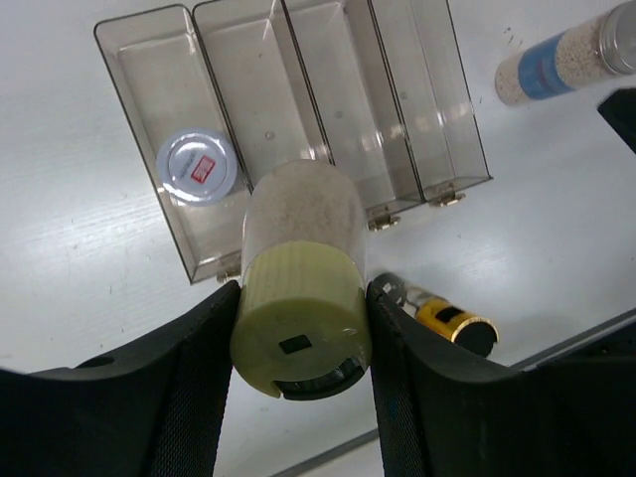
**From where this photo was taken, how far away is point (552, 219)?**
Around 50.3 cm

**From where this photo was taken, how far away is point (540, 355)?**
Around 52.7 cm

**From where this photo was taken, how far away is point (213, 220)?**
Around 40.6 cm

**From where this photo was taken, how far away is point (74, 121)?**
Around 36.4 cm

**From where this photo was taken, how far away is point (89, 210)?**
Around 37.8 cm

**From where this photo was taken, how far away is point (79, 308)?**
Around 38.7 cm

